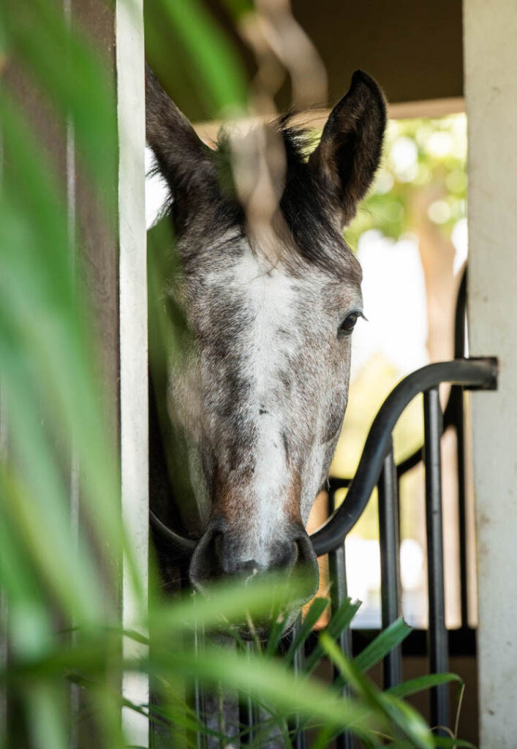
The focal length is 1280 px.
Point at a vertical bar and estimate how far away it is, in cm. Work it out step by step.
Pixel: (435, 558)
Endpoints: (429, 390), (442, 735)
Size in pixels = √((442 - 429)² + (735 - 390)²) = 345 px
True size ≈ 43.0 cm
Distance = focal length × true size / size in pixels = 1280 × 43.0 / 345 = 159.5 cm
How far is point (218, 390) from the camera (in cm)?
153.8
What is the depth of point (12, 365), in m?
0.813
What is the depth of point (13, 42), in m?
0.845
